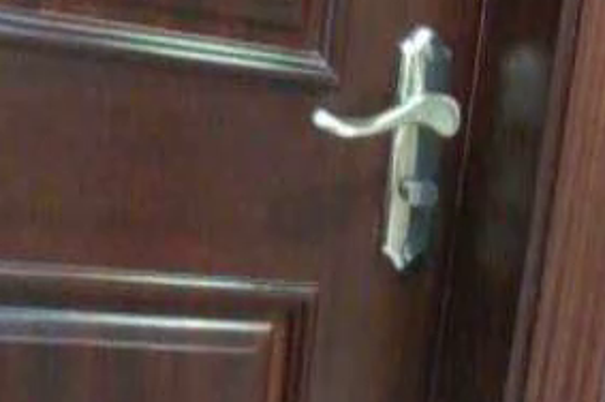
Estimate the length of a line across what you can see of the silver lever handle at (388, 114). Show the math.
Actual size ≈ 11.5 cm
Opposite edges: (313, 117), (460, 113)
Size in pixels = √((460 - 313)² + (117 - 113)²) = 147 px
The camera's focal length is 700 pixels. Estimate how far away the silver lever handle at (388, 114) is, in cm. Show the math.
Depth = focal length · actual size / size in pixels = 700 · 11.5 / 147 = 54.8 cm
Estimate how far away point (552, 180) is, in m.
0.498
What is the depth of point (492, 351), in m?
0.544
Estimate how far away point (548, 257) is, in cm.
50.0
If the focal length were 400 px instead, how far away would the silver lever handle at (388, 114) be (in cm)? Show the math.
Depth = focal length · actual size / size in pixels = 400 · 11.5 / 147 = 31.3 cm
